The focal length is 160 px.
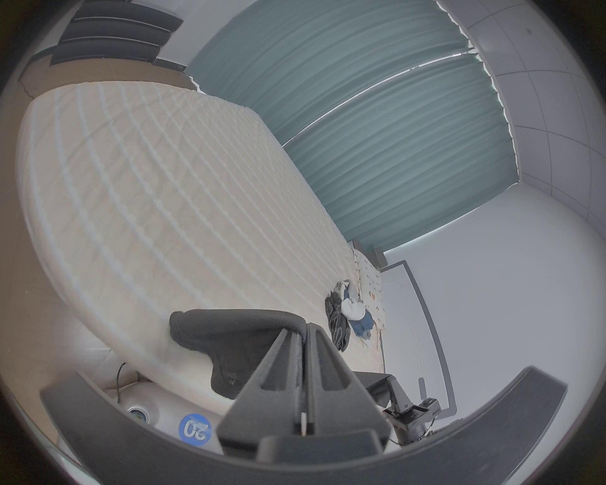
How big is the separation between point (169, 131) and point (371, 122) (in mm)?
1573

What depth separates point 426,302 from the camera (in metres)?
1.11

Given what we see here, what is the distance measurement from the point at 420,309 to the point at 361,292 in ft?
1.80

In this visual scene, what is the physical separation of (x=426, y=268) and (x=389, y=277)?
389 mm

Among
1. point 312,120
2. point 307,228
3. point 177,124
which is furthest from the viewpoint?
point 312,120

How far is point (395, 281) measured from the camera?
1.47 m

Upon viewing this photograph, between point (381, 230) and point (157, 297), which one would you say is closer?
point (157, 297)

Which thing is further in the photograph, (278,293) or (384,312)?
(384,312)

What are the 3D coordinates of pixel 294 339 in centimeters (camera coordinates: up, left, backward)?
(-4.8, 0.4, -7.4)

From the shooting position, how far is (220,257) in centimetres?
37.2

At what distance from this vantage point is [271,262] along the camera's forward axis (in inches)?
20.73

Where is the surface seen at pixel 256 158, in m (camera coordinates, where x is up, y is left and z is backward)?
(0.422, 0.229, -0.752)

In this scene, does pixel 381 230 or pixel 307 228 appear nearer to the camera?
pixel 307 228

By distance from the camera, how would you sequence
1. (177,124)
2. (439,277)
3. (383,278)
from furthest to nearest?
1. (383,278)
2. (439,277)
3. (177,124)

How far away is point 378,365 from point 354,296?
649mm

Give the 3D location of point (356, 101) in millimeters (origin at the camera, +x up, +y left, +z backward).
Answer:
(1273, -493, -1158)

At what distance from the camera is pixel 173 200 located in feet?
1.03

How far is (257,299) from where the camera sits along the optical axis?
413 millimetres

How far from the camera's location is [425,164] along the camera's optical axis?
131.6 cm

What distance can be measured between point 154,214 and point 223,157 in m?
0.37

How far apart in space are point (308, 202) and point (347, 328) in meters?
0.82

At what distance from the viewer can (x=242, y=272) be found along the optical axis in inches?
16.09

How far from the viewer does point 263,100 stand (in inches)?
50.08
